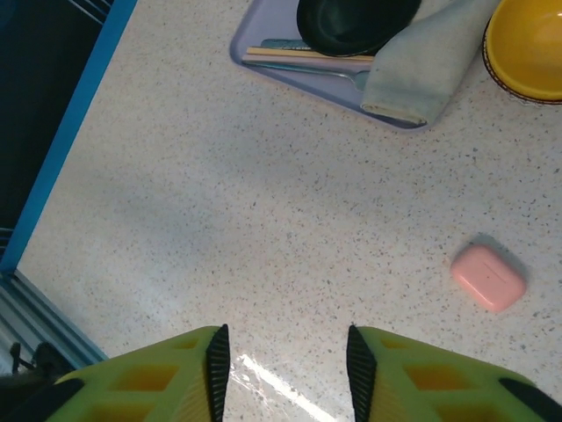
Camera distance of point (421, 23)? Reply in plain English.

0.352 m.

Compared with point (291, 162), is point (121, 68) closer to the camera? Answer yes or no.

no

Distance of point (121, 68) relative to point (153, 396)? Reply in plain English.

It's about 0.657 m.

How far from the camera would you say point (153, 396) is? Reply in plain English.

Looks like 0.057 m.

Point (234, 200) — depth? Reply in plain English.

The depth is 0.456 m.

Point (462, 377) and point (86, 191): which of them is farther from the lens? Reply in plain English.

Point (86, 191), it's more distant.

